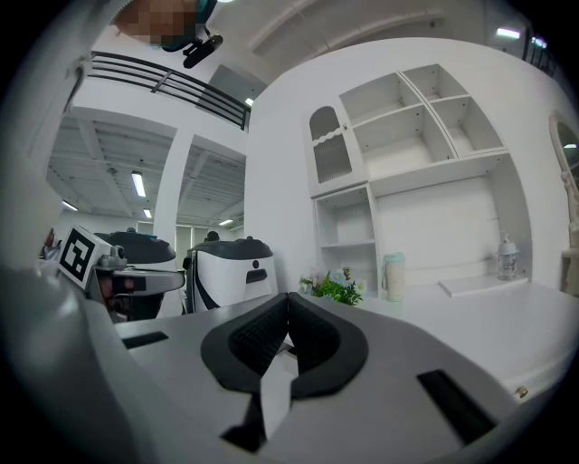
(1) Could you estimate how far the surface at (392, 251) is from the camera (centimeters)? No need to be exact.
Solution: 64 centimeters.
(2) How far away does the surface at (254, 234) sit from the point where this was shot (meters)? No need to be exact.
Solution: About 1.49 meters from the camera.
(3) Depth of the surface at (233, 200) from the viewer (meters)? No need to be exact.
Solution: I'd say 4.24 meters.
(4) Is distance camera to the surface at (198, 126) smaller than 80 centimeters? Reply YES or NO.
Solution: NO
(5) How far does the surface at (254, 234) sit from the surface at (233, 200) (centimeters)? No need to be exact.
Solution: They're about 326 centimeters apart.
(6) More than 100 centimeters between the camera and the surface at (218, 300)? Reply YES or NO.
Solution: NO
